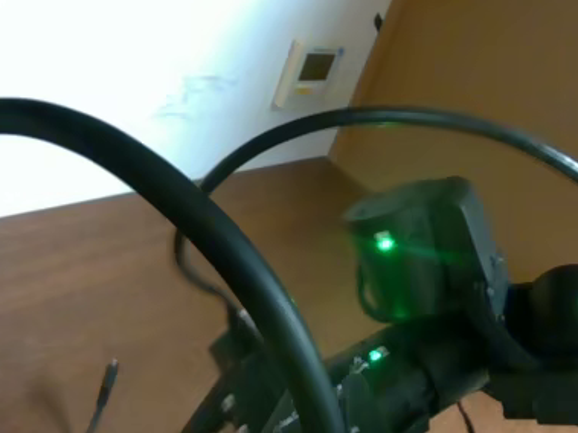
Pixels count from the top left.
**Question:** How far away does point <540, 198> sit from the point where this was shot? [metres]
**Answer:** about 0.816 metres

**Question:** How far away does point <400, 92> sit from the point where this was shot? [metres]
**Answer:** about 0.975 metres

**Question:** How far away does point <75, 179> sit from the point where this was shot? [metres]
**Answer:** about 0.707 metres

